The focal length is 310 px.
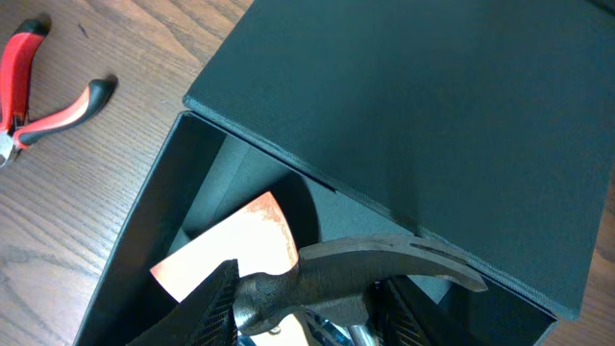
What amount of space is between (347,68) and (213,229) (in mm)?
125

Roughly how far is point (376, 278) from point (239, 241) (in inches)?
5.06

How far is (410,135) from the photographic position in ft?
0.486

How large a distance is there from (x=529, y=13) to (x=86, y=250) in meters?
0.345

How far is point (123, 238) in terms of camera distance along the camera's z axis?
0.153m

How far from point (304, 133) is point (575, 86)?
155 millimetres

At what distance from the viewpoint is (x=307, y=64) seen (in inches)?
5.88

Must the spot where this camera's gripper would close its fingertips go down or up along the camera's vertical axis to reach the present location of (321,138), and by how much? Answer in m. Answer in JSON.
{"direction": "up", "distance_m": 0.050}

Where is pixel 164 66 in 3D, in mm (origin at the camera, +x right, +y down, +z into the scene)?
(-97, -73, 216)

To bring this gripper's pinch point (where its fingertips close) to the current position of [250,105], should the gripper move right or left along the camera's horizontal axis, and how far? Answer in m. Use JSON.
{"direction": "left", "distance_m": 0.024}

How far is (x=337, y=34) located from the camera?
0.156 m

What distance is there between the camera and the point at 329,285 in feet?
0.279

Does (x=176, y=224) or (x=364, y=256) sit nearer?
(x=364, y=256)

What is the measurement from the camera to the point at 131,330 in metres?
0.227

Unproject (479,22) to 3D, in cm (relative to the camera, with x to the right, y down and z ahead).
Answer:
(9.7, -8.3, 17.2)

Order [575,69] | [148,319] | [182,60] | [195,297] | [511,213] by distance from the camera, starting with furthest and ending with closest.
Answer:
[148,319], [182,60], [575,69], [511,213], [195,297]

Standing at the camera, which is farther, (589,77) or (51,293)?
(51,293)

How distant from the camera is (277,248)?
196mm

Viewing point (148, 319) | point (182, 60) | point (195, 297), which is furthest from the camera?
point (148, 319)

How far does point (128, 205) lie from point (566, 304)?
0.892 feet

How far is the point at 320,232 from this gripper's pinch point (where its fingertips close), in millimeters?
132

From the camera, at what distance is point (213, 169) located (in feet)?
0.737

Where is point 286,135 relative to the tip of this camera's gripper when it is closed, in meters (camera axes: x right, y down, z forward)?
(-0.008, -0.051, 0.045)

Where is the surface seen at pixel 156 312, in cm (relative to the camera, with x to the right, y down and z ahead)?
(-11.6, 11.1, 24.2)

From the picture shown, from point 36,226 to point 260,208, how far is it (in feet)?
0.628

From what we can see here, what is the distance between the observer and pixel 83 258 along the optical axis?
24.5 centimetres

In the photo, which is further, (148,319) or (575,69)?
(148,319)
